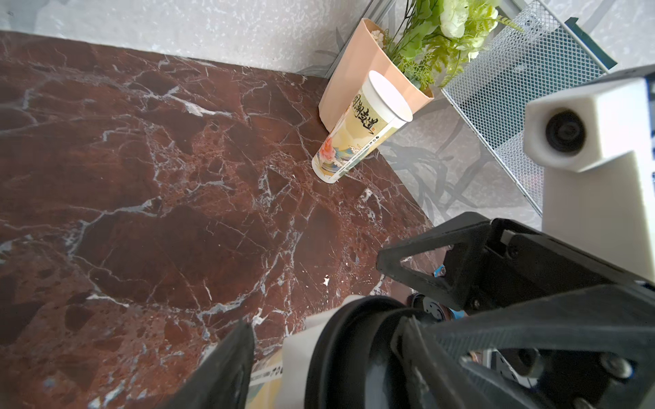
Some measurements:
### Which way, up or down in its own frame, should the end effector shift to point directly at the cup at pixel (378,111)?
Up

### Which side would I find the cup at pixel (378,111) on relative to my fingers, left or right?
Right

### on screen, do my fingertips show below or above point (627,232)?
Below

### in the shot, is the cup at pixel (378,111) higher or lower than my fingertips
Higher

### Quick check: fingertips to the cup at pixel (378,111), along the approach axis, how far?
Approximately 27.4 cm

